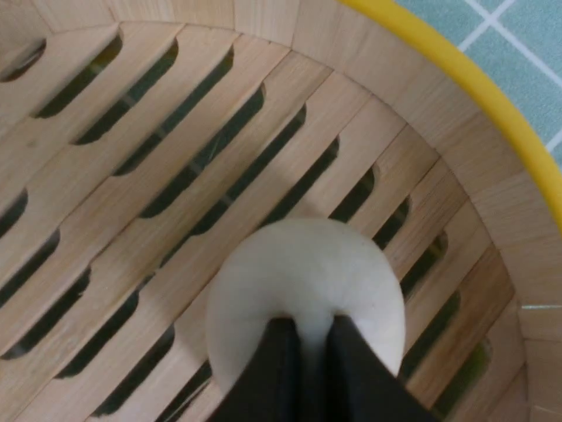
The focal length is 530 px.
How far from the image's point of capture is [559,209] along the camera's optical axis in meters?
0.122

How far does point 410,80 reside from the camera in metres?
0.141

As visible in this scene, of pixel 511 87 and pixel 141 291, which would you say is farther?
pixel 511 87

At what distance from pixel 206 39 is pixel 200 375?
97 millimetres

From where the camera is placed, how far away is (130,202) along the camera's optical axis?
0.503 feet

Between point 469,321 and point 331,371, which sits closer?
point 331,371

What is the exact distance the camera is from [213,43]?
160 mm

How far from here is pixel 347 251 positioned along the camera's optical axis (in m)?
0.122

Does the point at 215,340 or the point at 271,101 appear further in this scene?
the point at 271,101

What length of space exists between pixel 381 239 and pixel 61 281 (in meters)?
0.092

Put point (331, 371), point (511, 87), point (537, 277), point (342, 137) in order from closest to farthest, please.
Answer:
point (331, 371), point (537, 277), point (342, 137), point (511, 87)

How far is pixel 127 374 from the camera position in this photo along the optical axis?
0.475 ft

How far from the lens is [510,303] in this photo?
150 millimetres

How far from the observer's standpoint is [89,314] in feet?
0.482

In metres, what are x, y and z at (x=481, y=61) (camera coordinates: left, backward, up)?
(-0.076, -0.204, 0.057)

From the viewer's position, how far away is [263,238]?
12.7 cm

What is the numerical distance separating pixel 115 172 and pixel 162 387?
0.062m

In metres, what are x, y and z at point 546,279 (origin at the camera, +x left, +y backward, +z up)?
(-0.067, -0.134, -0.018)

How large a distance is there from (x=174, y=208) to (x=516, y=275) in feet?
0.323

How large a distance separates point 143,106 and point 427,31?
82 millimetres

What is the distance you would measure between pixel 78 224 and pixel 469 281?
112 mm

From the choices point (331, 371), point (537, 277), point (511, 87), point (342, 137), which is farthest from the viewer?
point (511, 87)

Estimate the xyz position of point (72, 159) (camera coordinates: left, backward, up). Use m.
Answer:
(0.060, -0.154, 0.015)
